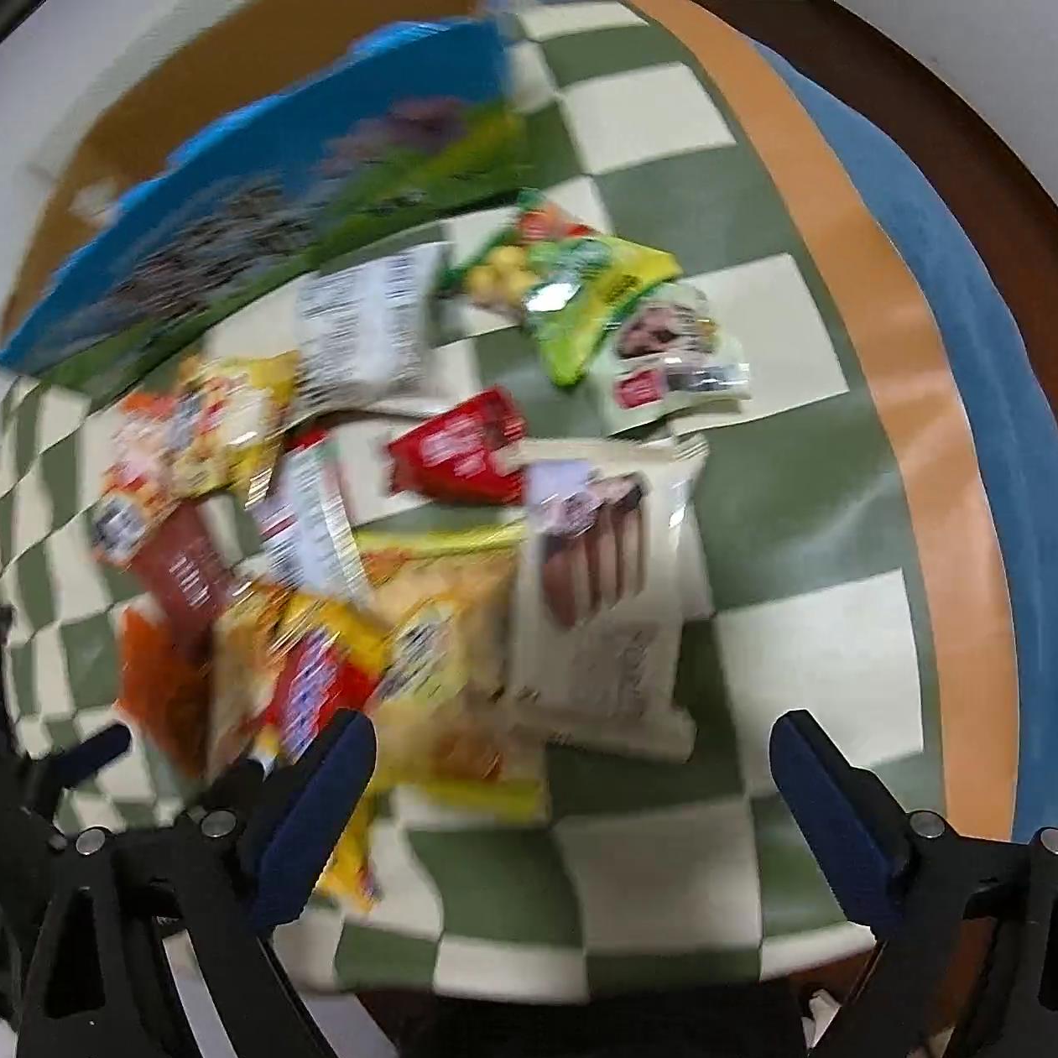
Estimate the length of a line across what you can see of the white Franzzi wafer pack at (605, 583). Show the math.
Real span ~ 13.1 cm
Edge pixels: (598, 748), (612, 441)
Apparent span = sqrt((612 - 598)**2 + (748 - 441)**2) = 307 px
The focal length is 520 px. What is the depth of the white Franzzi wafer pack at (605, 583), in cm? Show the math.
Depth = focal length * real span / apparent span = 520 * 13.1 / 307 = 22.2 cm
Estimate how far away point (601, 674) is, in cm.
21.0
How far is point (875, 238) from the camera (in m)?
0.19
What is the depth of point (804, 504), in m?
0.20
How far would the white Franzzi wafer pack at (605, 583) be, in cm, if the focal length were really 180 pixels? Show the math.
Depth = focal length * real span / apparent span = 180 * 13.1 / 307 = 7.7 cm
